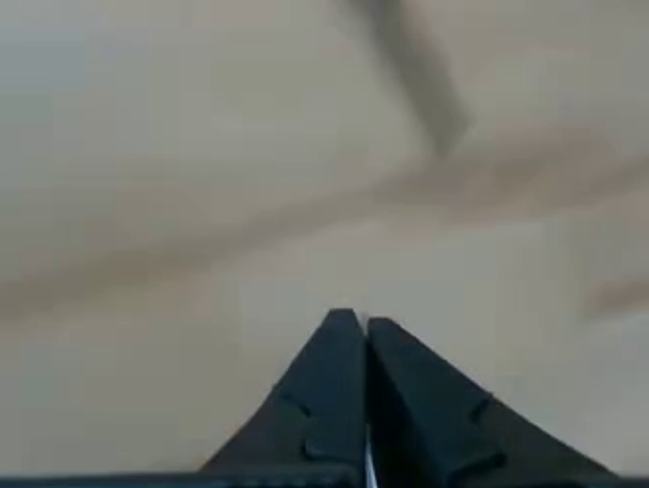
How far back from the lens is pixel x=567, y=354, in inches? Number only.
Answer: 8.7
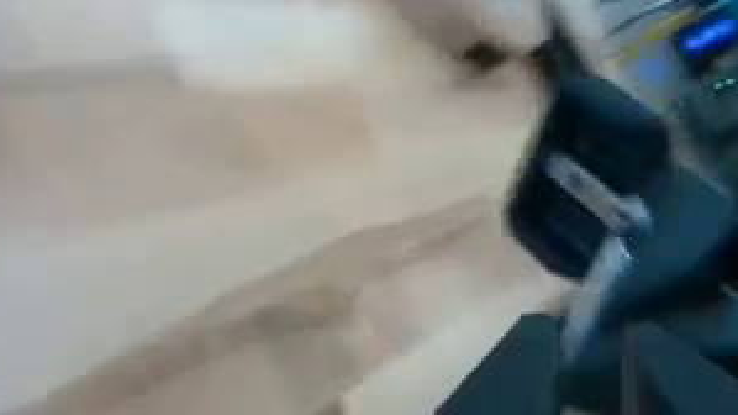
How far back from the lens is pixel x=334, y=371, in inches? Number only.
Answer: 12.7
